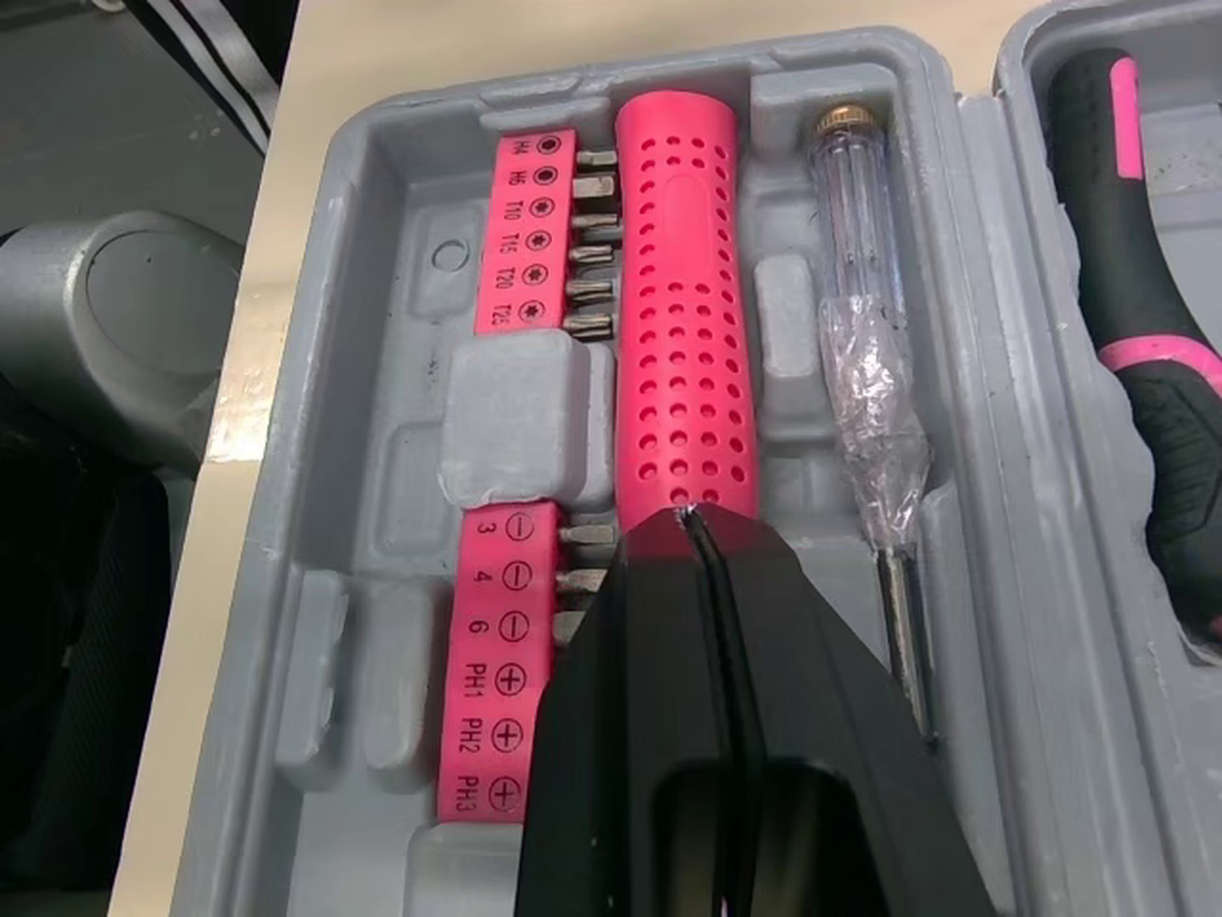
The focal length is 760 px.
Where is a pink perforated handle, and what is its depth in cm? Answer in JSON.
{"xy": [688, 304], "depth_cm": 12.7}
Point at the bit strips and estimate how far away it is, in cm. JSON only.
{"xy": [526, 211], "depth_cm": 14.3}
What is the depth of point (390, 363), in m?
0.150
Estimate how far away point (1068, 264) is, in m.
0.119
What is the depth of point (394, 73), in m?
0.186
